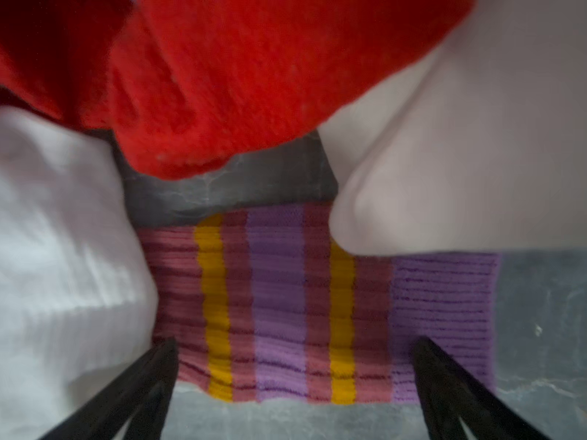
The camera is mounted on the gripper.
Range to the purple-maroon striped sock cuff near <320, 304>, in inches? 3.9 in
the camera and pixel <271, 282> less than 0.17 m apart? yep
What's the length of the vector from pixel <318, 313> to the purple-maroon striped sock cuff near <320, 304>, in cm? 0.4 cm
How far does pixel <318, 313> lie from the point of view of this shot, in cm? 9.9 cm
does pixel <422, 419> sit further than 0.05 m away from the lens yep
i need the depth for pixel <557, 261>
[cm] 9.6 cm
